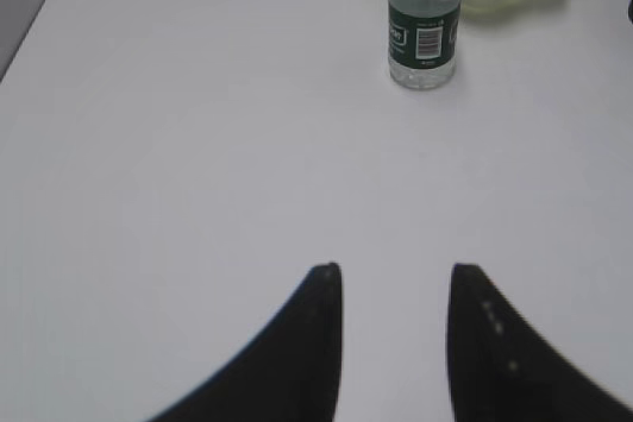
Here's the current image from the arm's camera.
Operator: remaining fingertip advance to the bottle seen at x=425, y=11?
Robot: About 13.5 inches, forward only.
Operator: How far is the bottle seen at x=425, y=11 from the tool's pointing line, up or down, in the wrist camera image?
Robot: Offset is 0.6 inches up.
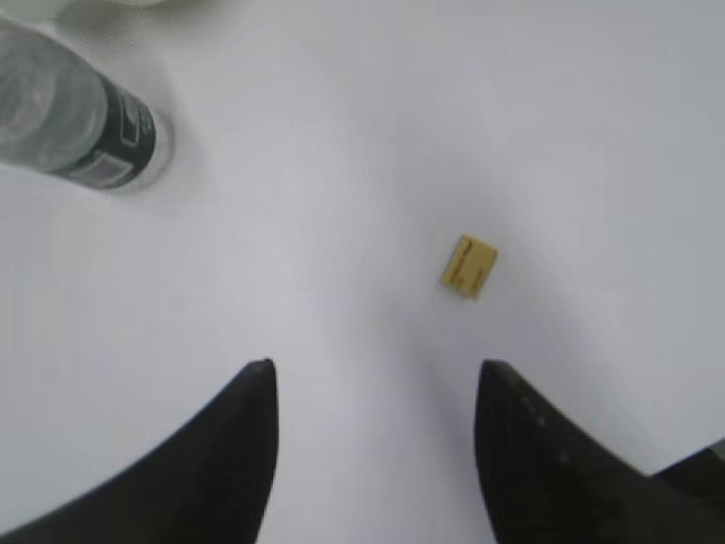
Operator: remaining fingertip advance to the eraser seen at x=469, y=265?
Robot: About 7.3 inches, forward only.
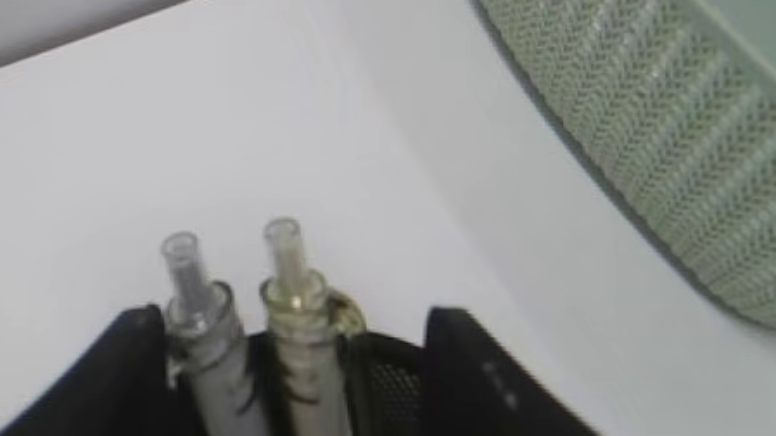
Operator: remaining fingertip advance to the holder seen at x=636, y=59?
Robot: About 4.8 inches, forward only.
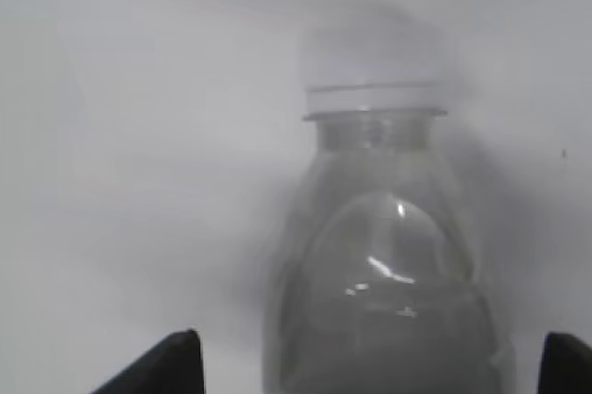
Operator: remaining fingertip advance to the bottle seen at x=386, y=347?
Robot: About 1.2 inches, forward only.
